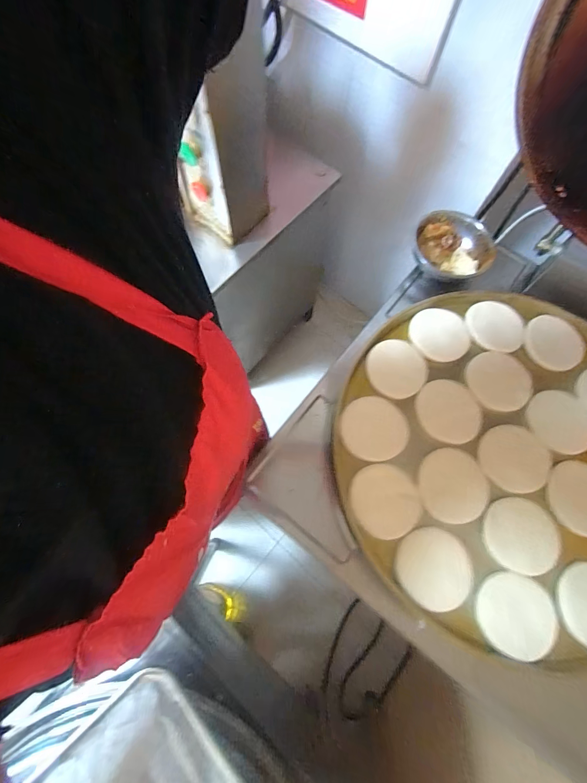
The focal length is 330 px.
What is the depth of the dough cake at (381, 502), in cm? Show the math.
Opposite edges: (385, 464), (385, 541)
Physical size ≈ 13.7 cm
Size in pixels = 541 − 464 = 77 px
Depth = focal length × physical size ÷ size in pixels = 330 × 13.7 ÷ 77 = 58.7 cm
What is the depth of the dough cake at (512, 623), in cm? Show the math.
Opposite edges: (517, 574), (517, 661)
Physical size ≈ 13.8 cm
Size in pixels = 661 − 574 = 87 px
Depth = focal length × physical size ÷ size in pixels = 330 × 13.8 ÷ 87 = 52.3 cm
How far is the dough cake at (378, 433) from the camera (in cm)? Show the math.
Opposite edges: (338, 429), (409, 429)
Physical size ≈ 13.6 cm
Size in pixels = 409 − 338 = 71 px
Depth = focal length × physical size ÷ size in pixels = 330 × 13.6 ÷ 71 = 63.2 cm
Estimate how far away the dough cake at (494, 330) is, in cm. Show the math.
Opposite edges: (466, 325), (524, 325)
Physical size ≈ 12.5 cm
Size in pixels = 524 − 466 = 58 px
Depth = focal length × physical size ÷ size in pixels = 330 × 12.5 ÷ 58 = 71.1 cm
